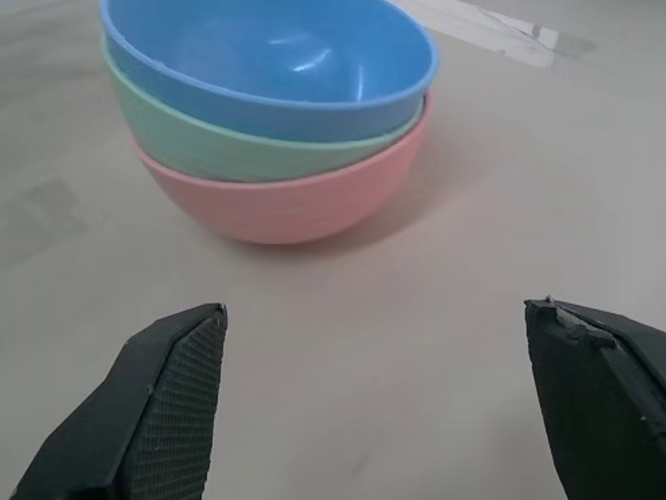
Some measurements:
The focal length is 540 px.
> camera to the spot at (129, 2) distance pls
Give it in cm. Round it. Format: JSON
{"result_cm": 22}
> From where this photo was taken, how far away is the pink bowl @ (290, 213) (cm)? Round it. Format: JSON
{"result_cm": 20}
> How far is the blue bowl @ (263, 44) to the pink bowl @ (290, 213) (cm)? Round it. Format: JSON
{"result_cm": 11}
